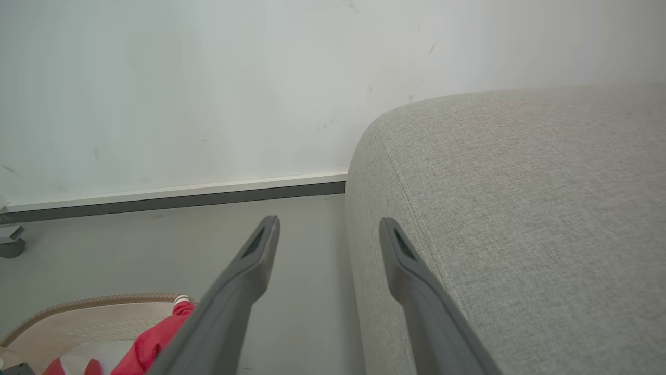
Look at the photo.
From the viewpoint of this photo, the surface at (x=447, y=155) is 22.2 centimetres away.
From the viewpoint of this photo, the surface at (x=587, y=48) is 48.5 centimetres away.
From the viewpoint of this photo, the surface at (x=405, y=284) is 8.0 centimetres away.
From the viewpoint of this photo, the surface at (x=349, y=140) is 61.5 centimetres away.
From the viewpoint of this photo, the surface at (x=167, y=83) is 50.6 centimetres away.
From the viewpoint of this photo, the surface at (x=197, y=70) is 49.4 centimetres away.
